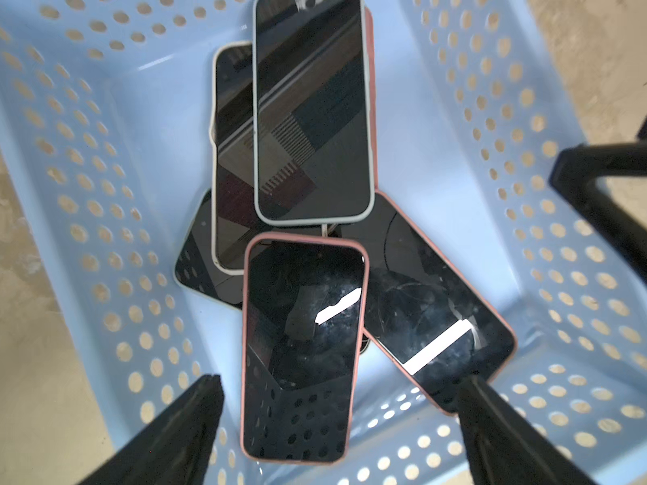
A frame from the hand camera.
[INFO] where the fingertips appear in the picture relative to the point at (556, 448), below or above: above
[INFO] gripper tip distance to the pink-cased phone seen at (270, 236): 0.094 metres
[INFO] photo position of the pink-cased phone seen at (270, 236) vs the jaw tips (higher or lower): higher
